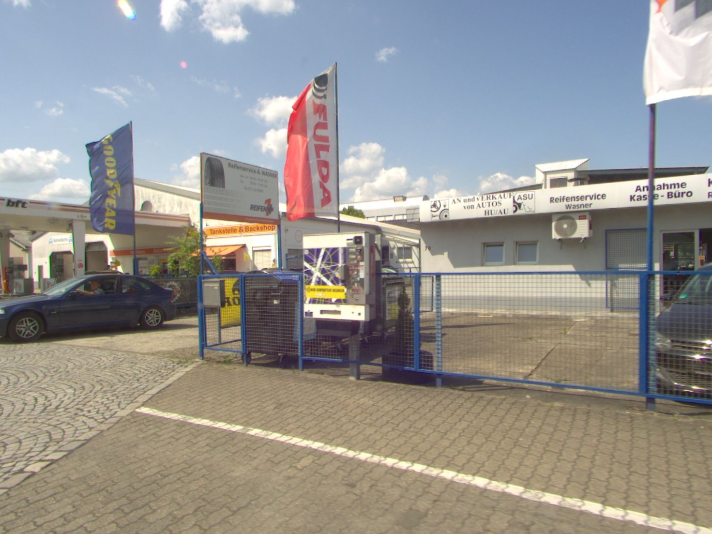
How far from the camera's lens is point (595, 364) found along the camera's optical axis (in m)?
7.08

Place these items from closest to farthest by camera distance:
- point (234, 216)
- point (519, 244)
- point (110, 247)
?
point (234, 216) → point (519, 244) → point (110, 247)

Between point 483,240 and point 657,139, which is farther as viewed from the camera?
point 483,240

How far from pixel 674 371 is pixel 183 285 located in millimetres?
15087

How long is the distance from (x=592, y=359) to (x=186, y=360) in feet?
20.7

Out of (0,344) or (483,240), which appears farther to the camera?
(483,240)

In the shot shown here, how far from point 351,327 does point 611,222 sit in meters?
10.1

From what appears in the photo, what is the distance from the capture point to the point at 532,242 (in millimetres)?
14127

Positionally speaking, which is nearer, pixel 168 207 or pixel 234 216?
pixel 234 216

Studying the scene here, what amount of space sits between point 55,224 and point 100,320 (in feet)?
72.5

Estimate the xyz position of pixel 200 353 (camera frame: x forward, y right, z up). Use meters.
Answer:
(8.09, -2.67, -1.43)

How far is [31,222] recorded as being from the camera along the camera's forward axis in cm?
2795

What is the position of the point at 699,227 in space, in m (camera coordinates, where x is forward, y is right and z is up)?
(11.94, 8.48, 0.93)

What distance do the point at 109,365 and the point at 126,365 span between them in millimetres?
266

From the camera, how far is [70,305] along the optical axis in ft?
34.4

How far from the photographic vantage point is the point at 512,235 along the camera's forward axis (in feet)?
46.6

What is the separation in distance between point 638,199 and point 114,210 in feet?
49.5

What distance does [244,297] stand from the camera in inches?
276

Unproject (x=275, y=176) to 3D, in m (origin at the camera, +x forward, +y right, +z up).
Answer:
(9.09, -1.55, 1.65)

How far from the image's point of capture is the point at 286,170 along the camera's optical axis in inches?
434

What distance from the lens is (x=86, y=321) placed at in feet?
35.1

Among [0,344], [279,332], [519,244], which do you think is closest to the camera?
[279,332]

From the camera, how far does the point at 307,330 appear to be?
7.45 meters
